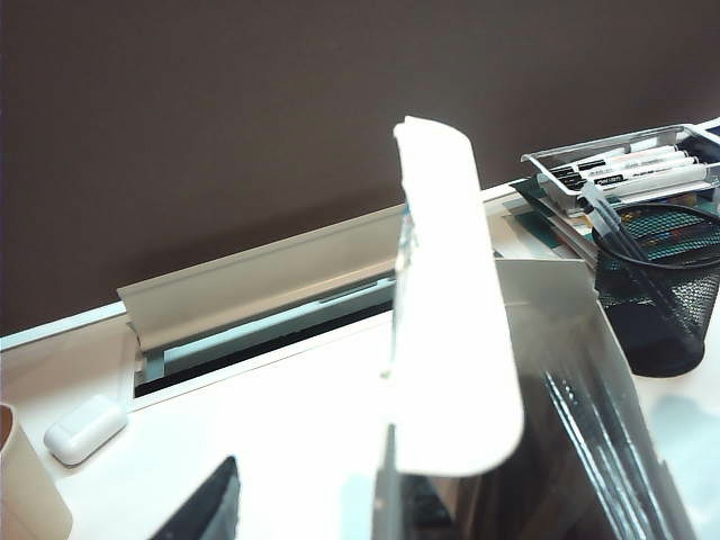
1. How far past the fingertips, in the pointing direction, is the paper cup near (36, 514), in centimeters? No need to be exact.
14 centimeters.
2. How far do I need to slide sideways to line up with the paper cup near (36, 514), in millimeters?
198 millimeters left.
